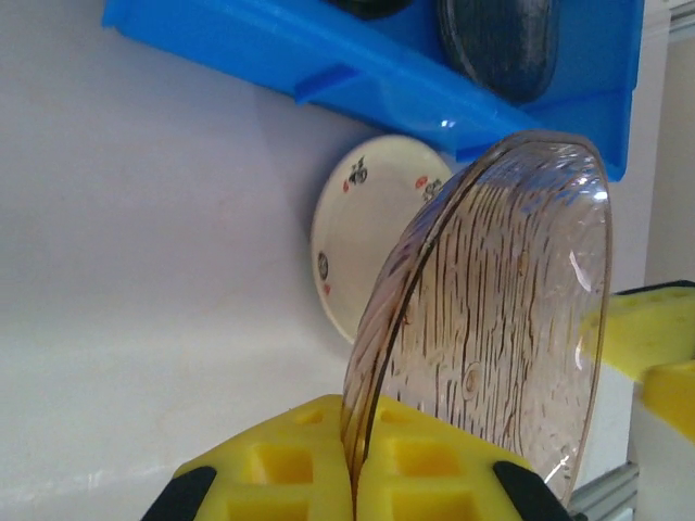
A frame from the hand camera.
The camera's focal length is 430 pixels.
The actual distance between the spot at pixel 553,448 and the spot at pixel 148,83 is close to 9 in.
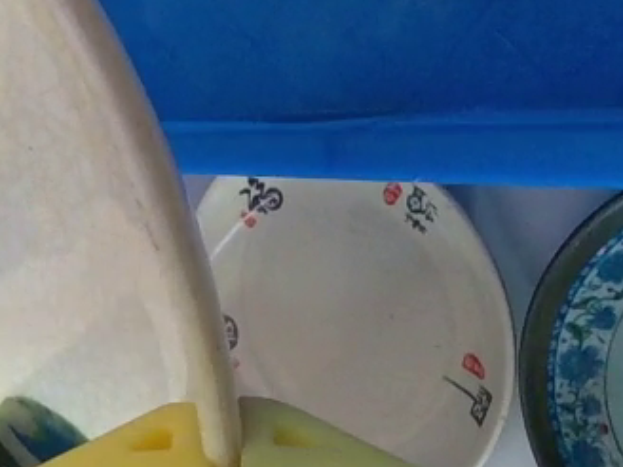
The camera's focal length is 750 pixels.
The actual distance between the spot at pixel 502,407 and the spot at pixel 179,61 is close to 8 in.
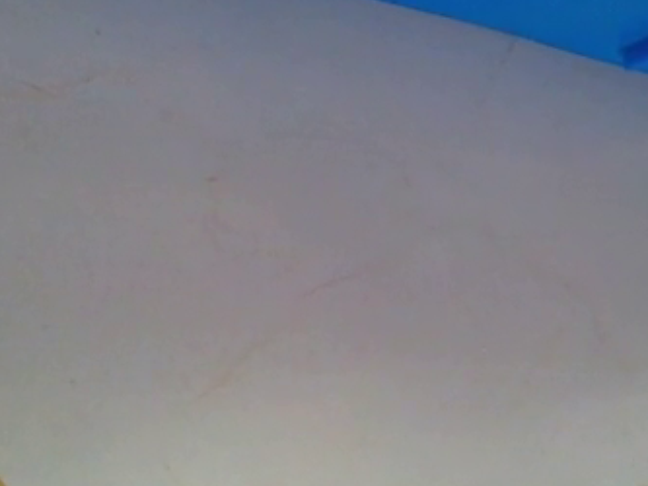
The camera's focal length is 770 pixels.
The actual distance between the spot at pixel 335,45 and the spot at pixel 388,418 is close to 5 in.
